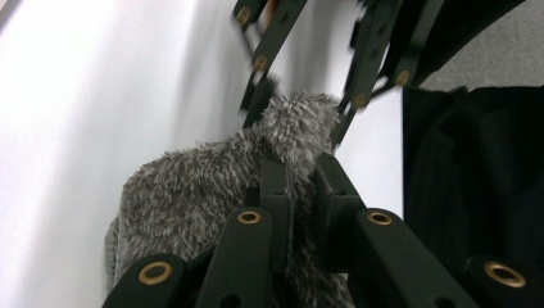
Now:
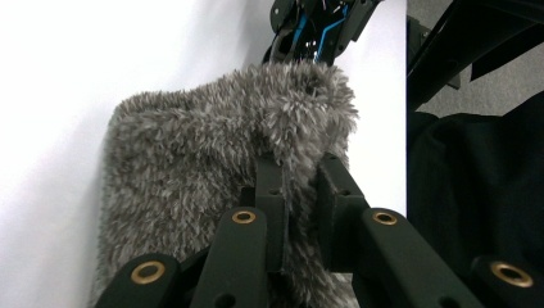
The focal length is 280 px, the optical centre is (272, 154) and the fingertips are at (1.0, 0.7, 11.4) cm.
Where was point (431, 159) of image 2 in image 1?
[438, 162]
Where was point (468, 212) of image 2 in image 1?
[479, 221]
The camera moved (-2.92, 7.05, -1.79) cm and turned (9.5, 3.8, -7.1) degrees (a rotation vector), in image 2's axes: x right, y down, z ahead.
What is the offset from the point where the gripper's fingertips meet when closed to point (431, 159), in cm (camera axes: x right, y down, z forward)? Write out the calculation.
Same point in image 1: (438, 162)
Lens distortion: small
With the camera's turn undone = (438, 162) rotated by (-9.5, -3.8, 7.1) degrees = (412, 227)
Shift in y = 227 - 159 = 68 px
Pixels from centre = 227 - 154 = 73 px
Depth = (focal length * move down - pixels from centre * move ahead) / shift = (280 * 7.05 - 73 * (-1.79)) / 68 = (1974 - (-130.67)) / 68 = 2104.67 / 68 = 31.0 cm
Right of the camera ~ 17.9 cm
Down from the camera ~ 0.6 cm
From the fingertips = (right, down, depth) - fingertips = (17.9, 0.6, 31.0) - (1.0, 0.7, 11.4) = (16.9, -0.1, 19.6) cm
If I closed now, would that point be between the fingertips? no
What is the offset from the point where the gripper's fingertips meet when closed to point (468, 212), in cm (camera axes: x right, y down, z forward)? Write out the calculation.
Same point in image 1: (479, 221)
Lens distortion: small
With the camera's turn undone = (479, 221) rotated by (-9.5, -3.8, 7.1) degrees = (451, 293)
Shift in y = 293 - 212 = 81 px
Pixels from centre = 293 - 154 = 139 px
Depth = (focal length * move down - pixels from centre * move ahead) / shift = (280 * 7.05 - 139 * (-1.79)) / 81 = (1974 - (-248.81)) / 81 = 2222.81 / 81 = 27.4 cm
Right of the camera ~ 19.5 cm
Down from the camera ~ 5.8 cm
From the fingertips = (right, down, depth) - fingertips = (19.5, 5.8, 27.4) - (1.0, 0.7, 11.4) = (18.5, 5.1, 16.0) cm
If I closed now, would that point be between the fingertips? no
